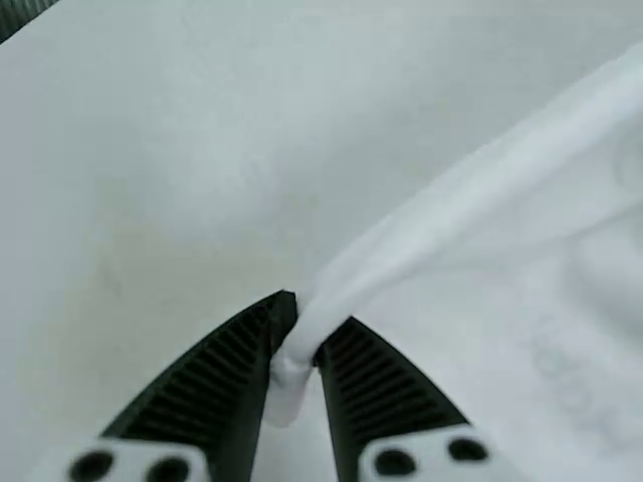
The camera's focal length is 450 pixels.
| the spot at (279, 205) depth (from camera) | 22.6 centimeters |
| the spot at (1, 211) distance from the spot at (384, 190) | 23.6 centimeters |
| which nearer the spot at (1, 211) vs the spot at (439, 164) | The spot at (439, 164) |
| distance from camera to the spot at (632, 344) | 18.0 centimeters |
| measured distance the spot at (80, 354) to the spot at (632, 344) | 27.6 centimeters |
| the spot at (582, 463) z-depth | 18.7 centimeters |
